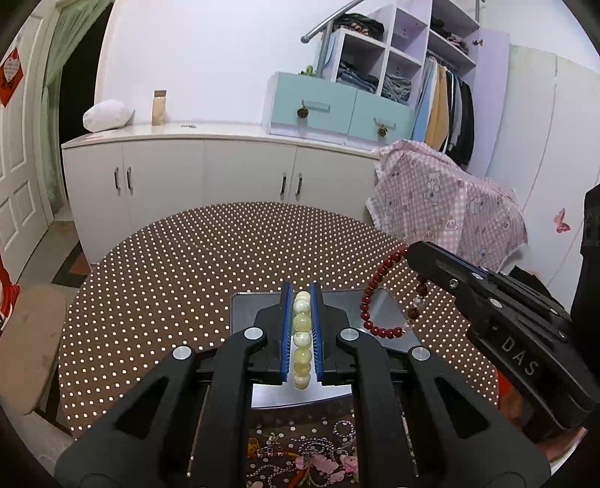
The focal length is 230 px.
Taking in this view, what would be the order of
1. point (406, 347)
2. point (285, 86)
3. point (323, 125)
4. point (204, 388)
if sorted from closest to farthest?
point (204, 388), point (406, 347), point (285, 86), point (323, 125)

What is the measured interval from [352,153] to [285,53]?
722 millimetres

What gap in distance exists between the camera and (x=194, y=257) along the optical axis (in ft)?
0.944

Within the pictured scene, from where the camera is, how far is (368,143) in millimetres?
1053

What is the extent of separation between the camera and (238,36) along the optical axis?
896 millimetres

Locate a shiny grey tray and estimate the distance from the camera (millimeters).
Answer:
(390,304), 188 millimeters

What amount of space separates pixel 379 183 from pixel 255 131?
620 millimetres

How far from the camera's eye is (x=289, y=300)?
0.335 ft

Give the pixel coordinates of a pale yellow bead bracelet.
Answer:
(302, 338)

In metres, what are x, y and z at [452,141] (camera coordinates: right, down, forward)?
(0.864, -0.522, 1.055)

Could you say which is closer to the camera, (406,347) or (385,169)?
(406,347)

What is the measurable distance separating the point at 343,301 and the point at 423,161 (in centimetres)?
87.8

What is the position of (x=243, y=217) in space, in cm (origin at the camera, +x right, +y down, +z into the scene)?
(-10.3, -2.5, 40.1)

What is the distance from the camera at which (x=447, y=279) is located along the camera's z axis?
0.108m

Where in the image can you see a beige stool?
[26,357]

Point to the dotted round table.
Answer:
[188,281]

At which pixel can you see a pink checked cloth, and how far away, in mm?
(450,202), 705 mm

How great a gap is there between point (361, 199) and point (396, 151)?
0.962ft

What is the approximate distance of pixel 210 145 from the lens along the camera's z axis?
80.6cm

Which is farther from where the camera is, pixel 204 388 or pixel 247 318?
pixel 247 318

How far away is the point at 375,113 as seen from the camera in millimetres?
975

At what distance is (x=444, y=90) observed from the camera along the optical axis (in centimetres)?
90.1
